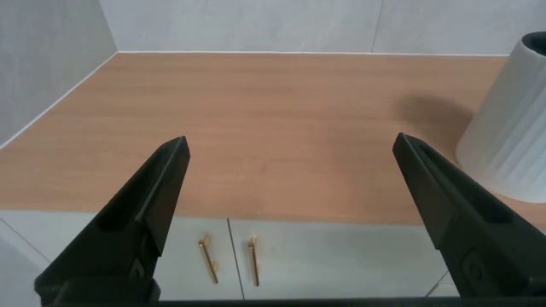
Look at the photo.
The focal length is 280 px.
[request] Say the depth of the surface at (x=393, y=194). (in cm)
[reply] Estimated at 42.8 cm.
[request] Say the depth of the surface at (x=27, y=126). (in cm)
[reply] Estimated at 56.9 cm.
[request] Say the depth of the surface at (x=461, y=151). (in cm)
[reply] Estimated at 47.1 cm.
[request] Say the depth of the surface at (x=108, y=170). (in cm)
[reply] Estimated at 47.2 cm.
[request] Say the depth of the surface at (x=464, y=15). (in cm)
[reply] Estimated at 76.2 cm.
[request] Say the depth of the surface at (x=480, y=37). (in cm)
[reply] Estimated at 80.2 cm.
